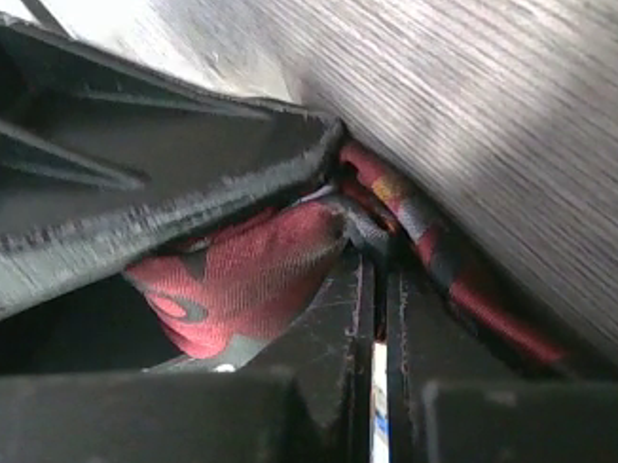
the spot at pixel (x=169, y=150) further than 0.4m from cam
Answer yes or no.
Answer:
No.
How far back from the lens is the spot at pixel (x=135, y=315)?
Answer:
Approximately 17.4cm.
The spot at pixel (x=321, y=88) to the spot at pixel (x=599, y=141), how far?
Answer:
Approximately 7.3cm.
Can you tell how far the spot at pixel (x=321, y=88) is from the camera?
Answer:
Approximately 14.0cm.
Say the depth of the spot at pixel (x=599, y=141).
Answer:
Approximately 7.4cm.
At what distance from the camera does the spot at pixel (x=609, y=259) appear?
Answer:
Approximately 8.7cm.
